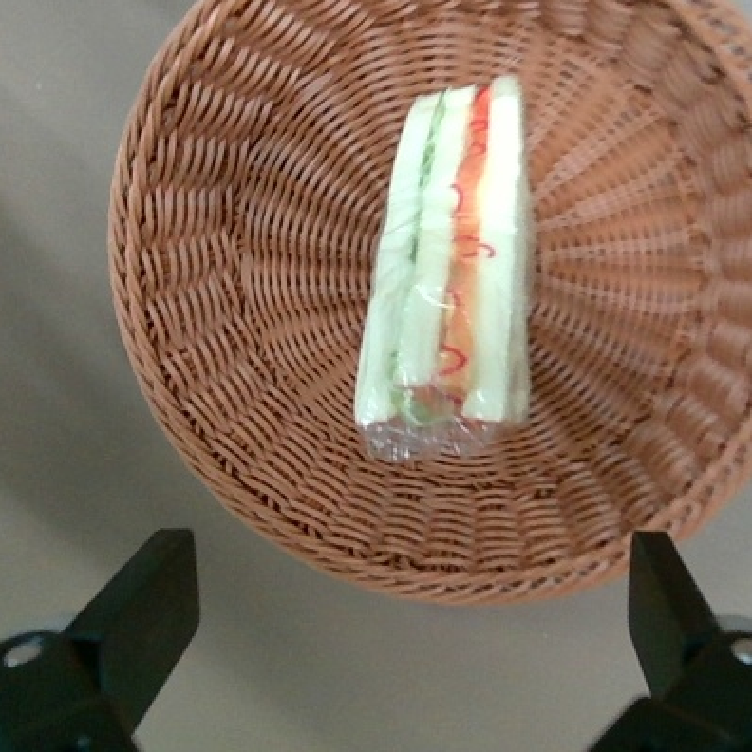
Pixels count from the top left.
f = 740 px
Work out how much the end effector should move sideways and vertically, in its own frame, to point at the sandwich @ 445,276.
Right by 3 millimetres / up by 48 millimetres.
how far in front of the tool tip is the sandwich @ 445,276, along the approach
Approx. 92 millimetres.
